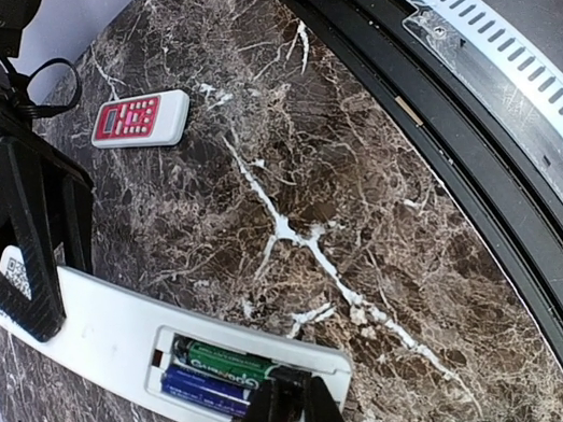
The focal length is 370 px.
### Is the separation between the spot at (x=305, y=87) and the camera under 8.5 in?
No.

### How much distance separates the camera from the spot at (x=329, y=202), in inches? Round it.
10 in.

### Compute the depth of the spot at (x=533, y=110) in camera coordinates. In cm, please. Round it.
21 cm.

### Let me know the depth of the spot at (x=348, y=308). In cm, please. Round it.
24 cm.

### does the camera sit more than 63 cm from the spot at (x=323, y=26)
No.

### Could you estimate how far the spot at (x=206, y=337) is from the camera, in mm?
107 mm.

